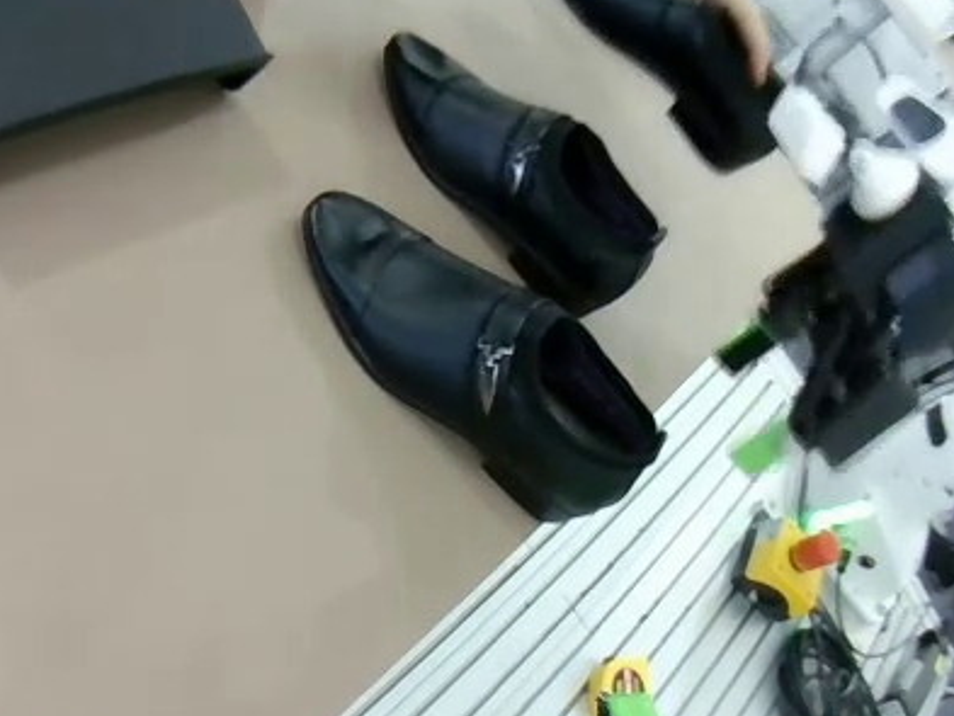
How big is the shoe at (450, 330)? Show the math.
Real size ≈ 27.1 cm
Edges: (307, 209), (631, 483)
Size in pixels = √((631 − 307)² + (483 − 209)²) = 424 px
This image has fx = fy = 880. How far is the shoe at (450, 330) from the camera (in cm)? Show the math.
Depth = focal length × real size ÷ size in pixels = 880 × 27.1 ÷ 424 = 56.2 cm
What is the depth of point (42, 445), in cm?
44.9
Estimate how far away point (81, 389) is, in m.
0.469
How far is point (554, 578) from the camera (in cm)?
75.2
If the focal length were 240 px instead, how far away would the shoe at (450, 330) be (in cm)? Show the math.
Depth = focal length × real size ÷ size in pixels = 240 × 27.1 ÷ 424 = 15.3 cm
